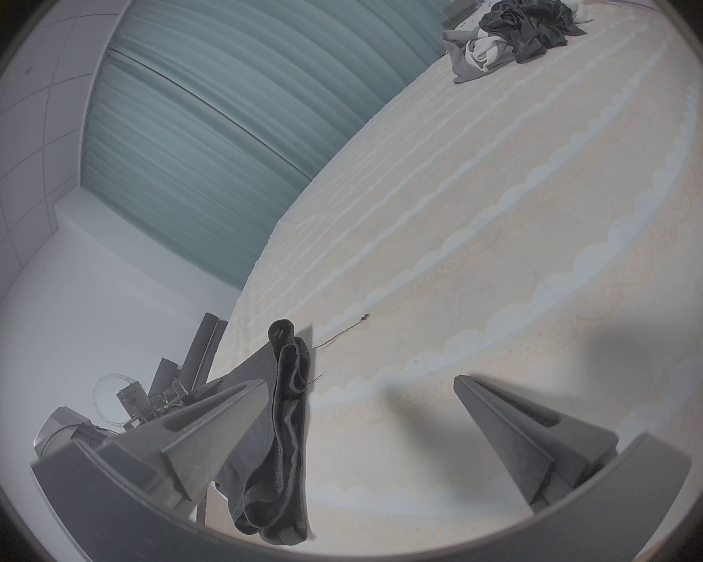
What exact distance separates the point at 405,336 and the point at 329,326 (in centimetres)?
10.2

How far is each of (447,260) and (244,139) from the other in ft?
5.80

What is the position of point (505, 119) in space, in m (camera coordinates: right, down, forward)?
(0.174, -0.184, 0.158)

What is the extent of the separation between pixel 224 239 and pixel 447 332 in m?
2.26

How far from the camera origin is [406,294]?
159 mm

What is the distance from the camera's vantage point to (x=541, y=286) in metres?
0.08

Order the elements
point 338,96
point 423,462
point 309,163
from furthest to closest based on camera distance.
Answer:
point 309,163
point 338,96
point 423,462

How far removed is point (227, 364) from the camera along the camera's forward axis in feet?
1.65

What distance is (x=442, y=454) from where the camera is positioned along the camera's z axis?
0.258ft

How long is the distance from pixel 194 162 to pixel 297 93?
1018 mm

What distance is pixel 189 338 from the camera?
177.4cm

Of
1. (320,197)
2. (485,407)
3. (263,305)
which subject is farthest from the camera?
(320,197)

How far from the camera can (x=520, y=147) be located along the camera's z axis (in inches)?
5.09

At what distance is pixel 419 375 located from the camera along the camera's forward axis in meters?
0.12

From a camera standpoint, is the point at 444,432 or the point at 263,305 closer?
the point at 444,432

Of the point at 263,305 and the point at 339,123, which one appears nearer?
the point at 263,305

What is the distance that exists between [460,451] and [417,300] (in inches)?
3.96

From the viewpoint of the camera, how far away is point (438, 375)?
107 mm

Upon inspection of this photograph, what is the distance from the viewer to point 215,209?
5.363 ft

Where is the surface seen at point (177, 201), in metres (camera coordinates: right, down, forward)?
(-1.664, -0.756, 1.521)

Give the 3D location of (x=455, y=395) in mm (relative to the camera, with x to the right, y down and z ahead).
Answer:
(55, 61, 93)

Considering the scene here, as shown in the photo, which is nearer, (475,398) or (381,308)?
(475,398)

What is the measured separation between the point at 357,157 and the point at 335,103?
100.6 centimetres
